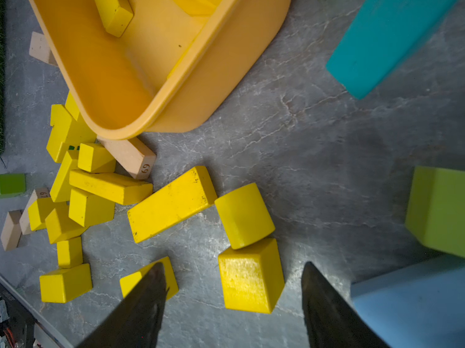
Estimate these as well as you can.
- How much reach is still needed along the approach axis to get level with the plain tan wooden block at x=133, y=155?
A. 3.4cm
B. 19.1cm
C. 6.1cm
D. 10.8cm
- D.
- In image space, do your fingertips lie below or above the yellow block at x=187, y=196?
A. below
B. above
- A.
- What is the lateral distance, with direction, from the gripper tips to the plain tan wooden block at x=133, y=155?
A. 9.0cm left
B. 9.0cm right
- A.
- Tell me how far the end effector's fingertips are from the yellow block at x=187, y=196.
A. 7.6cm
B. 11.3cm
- A.
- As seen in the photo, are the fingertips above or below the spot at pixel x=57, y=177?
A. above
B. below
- B.
